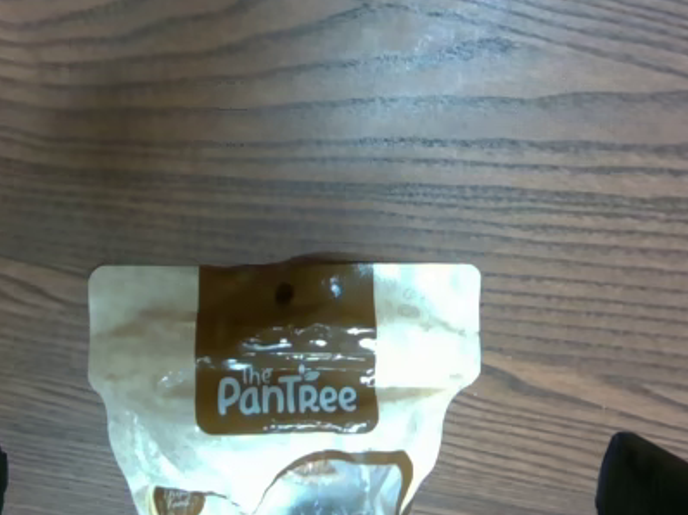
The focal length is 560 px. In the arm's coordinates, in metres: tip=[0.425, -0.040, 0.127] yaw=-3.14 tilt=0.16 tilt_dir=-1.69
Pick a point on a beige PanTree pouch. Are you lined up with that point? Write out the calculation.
Beige PanTree pouch: pixel (280, 370)
Going straight down, the gripper lands at: (282, 253)
Offset right in the image: about -0.001 m
Offset up in the image: about -0.040 m
Image right, in the arm's axes = (cos(yaw), sin(yaw)) = (cos(-3.14), sin(-3.14)) = (-1.000, -0.002)
Image up, in the arm's axes = (-sin(yaw), cos(yaw)) = (0.002, -1.000)
Move = offset right * image right + offset up * image up = -0.001 * (-1.000, -0.002) + (-0.040) * (0.002, -1.000) = (0.001, 0.040) m
Goal = tip + move = (0.425, -0.040) + (0.001, 0.040) = (0.426, 0.000) m
Distance to move = sqrt(0.001^2 + 0.040^2) = 0.040 m
Lined up (within 0.02 m)? 0.040 >= 0.02, so no
